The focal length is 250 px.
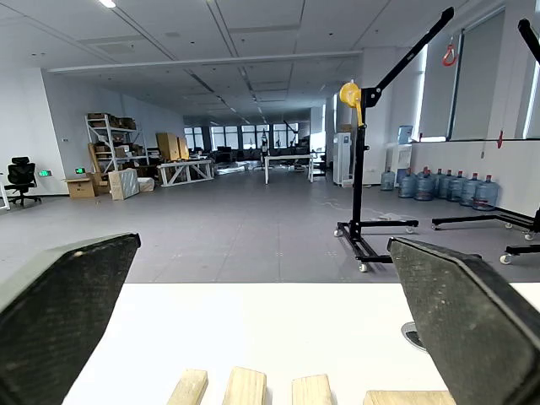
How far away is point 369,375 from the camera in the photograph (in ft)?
0.892

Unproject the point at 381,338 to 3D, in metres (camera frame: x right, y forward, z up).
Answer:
(0.140, 0.320, -0.147)

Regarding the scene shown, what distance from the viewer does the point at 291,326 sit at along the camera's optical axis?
0.349m

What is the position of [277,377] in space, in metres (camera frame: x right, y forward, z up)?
(0.008, 0.274, -0.167)

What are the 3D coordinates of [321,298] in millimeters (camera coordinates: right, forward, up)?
(83, 408, -123)

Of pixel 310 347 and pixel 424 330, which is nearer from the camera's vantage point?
pixel 424 330

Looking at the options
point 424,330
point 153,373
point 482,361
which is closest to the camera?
point 482,361

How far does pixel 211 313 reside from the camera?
38.2 cm

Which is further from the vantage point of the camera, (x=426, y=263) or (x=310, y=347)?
(x=310, y=347)

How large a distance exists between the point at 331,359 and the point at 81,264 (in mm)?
296

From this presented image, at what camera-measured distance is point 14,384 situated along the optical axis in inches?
1.76

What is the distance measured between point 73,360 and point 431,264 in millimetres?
95

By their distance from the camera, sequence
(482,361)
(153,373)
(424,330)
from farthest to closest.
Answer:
(153,373), (424,330), (482,361)

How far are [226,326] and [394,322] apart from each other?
229 millimetres

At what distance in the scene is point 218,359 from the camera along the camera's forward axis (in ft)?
0.984

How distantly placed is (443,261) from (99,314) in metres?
0.095

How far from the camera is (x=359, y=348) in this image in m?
0.308

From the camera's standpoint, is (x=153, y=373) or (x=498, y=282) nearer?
(x=498, y=282)

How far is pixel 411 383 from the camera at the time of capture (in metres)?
0.260

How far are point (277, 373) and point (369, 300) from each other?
0.630 feet

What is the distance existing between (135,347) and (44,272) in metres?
0.328

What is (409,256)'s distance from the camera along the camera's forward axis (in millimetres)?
82

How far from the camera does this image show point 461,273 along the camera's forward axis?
0.199 ft
